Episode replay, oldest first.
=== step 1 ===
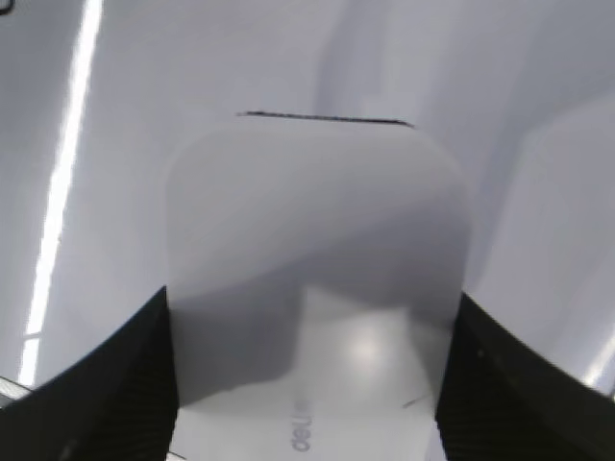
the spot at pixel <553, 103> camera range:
16.4 cm
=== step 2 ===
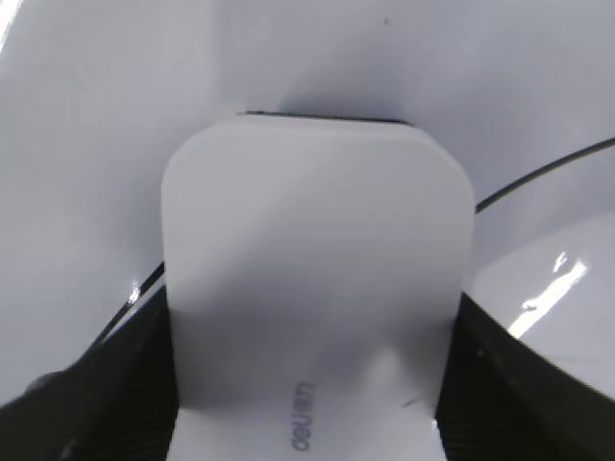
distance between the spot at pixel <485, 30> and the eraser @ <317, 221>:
6.7 cm
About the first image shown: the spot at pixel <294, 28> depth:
17.1 cm
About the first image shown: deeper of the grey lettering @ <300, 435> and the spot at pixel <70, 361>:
the spot at pixel <70, 361>
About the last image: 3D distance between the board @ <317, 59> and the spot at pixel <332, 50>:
0.4 cm
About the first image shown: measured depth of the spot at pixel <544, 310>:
18.7 cm
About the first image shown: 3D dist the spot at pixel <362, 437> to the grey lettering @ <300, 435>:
1.5 cm
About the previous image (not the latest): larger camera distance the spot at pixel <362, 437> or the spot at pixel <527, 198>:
the spot at pixel <527, 198>
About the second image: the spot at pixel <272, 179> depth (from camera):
9.0 cm
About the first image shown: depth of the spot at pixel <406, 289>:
9.7 cm
